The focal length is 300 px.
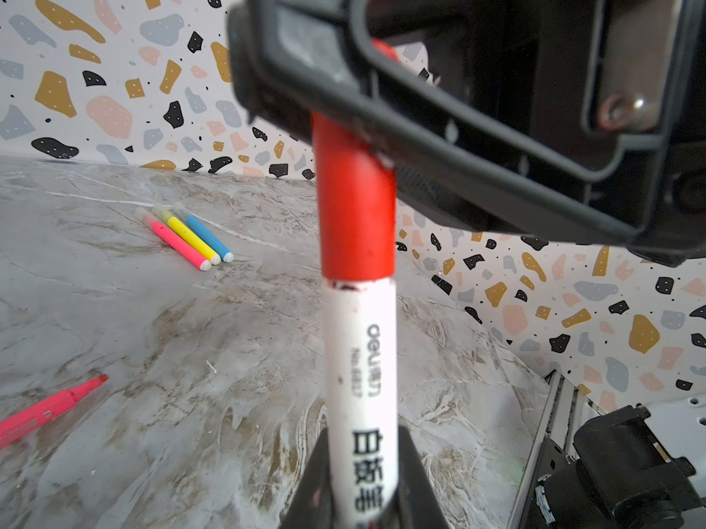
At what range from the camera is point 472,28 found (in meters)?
0.08

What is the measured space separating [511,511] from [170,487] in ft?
1.13

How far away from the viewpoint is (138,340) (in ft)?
1.01

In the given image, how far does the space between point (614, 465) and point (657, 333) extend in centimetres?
36.7

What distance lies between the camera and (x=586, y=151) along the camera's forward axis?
6.1 cm

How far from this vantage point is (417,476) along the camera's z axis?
0.216ft

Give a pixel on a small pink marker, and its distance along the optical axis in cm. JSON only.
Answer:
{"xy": [175, 238], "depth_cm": 41.9}

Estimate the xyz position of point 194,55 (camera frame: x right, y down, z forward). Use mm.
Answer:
(-267, -331, 540)

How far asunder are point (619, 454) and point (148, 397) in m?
0.44

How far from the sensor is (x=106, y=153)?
0.54 metres

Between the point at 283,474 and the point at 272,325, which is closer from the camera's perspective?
the point at 283,474

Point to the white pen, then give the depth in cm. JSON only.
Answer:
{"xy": [359, 366], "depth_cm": 6.0}

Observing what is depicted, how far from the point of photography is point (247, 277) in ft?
1.42

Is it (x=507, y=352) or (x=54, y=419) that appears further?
(x=507, y=352)

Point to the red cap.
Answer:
(357, 206)

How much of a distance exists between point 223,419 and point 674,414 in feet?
1.37

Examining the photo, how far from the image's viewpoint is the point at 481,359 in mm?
514

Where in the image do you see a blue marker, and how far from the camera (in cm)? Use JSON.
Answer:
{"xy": [207, 238], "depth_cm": 44.4}

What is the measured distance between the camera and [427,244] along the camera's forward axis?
0.74 metres

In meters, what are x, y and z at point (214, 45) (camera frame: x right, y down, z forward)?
(-0.238, -0.354, 0.550)

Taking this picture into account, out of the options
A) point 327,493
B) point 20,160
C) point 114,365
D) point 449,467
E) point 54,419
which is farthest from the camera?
point 20,160
